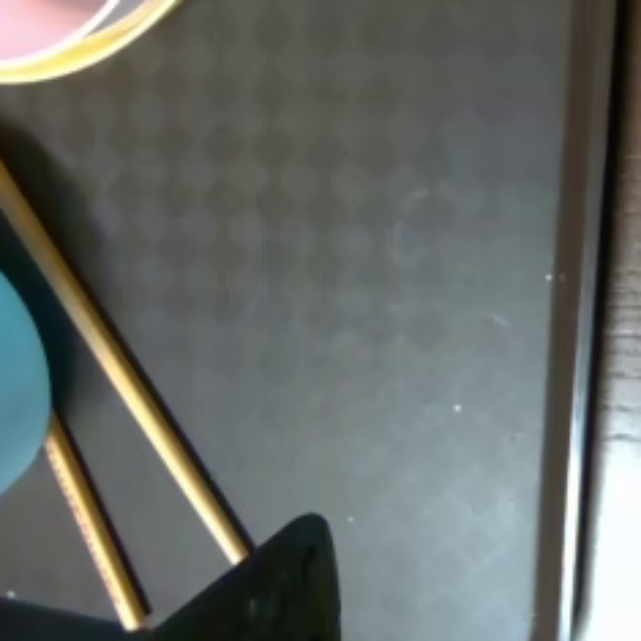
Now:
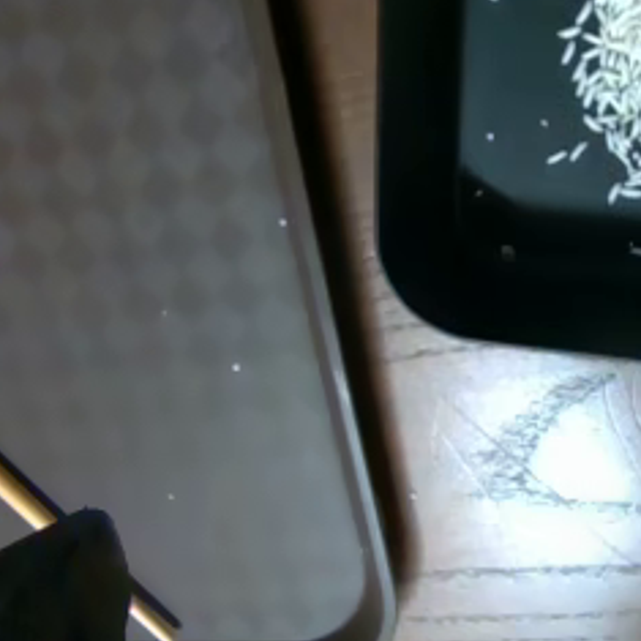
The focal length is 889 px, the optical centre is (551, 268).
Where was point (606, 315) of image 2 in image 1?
out of view
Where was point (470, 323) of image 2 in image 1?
out of view
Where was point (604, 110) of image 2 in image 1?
out of view
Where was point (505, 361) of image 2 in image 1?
out of view
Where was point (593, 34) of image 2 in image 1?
out of view
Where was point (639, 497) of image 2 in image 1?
out of view
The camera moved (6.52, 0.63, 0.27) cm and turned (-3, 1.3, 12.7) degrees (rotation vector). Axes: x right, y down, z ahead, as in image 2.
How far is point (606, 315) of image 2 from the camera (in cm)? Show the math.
In image 1: out of view, so can't triangulate
Estimated depth ≈ 24.7 cm
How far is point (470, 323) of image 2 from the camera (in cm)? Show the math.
In image 1: out of view, so can't triangulate
Estimated depth ≈ 23.3 cm
